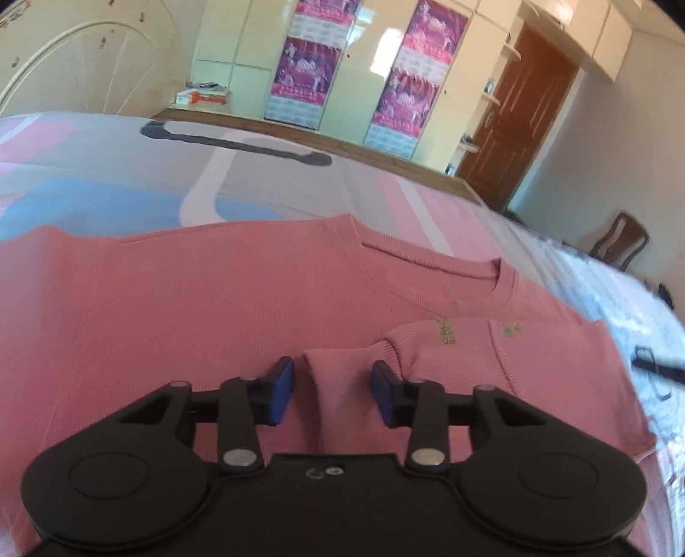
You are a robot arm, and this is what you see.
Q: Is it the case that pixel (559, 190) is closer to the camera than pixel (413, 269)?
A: no
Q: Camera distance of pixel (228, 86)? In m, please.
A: 1.76 m
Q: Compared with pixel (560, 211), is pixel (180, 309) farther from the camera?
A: no
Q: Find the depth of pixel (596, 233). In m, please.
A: 2.07 m
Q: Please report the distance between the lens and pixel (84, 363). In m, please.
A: 0.11 m
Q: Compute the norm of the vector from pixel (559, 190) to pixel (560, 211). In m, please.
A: 0.24 m
